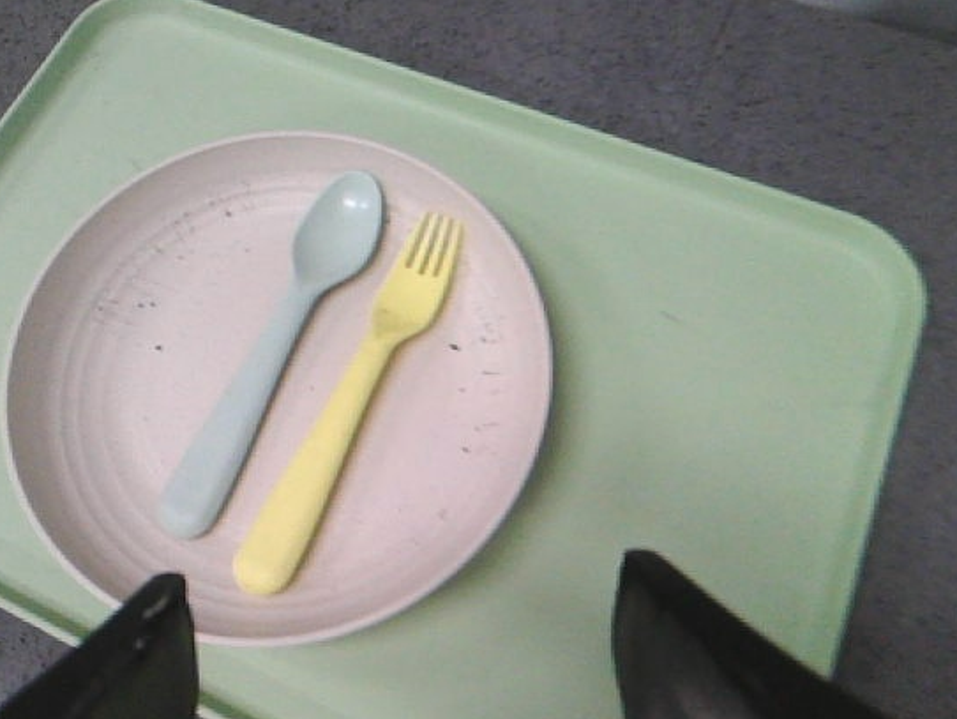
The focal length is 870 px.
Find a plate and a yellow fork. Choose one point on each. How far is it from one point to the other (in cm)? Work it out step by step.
Plate: at (147, 308), depth ≈ 35.4 cm
Yellow fork: at (406, 304), depth ≈ 34.1 cm
Offset across the image ≈ 10.5 cm
Depth offset = 35.4 - 34.1 = 1.3 cm
Distance = √(offset across the image² + depth offset²) = √(10.5² + 1.3²) = 10.6 cm
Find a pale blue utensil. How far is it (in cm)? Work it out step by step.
Position in the image: (339, 232)
Edge pixels: (183, 537), (369, 176)
Span in the image = √((369 - 183)² + (537 - 176)²) = 406 px
True span ≈ 15.8 cm
Depth = focal length · true span / span in the image = 870 · 15.8 / 406 = 33.9 cm
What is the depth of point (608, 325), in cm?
33.8
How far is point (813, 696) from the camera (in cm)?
7.8
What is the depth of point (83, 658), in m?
0.09
